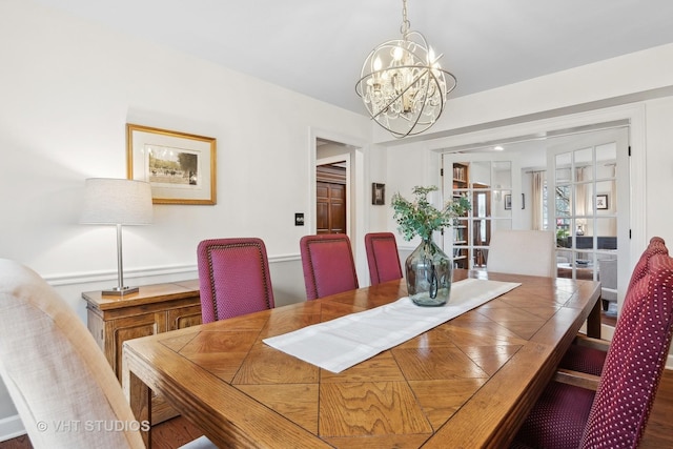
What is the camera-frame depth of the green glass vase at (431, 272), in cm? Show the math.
Edges: (429, 237), (429, 306)
Real span across the line of sight ≈ 30.8 cm
Apparent span = 306 − 237 = 69 px
Focal length ≈ 350 px
Depth = focal length × real span ÷ apparent span = 350 × 30.8 ÷ 69 = 156.2 cm
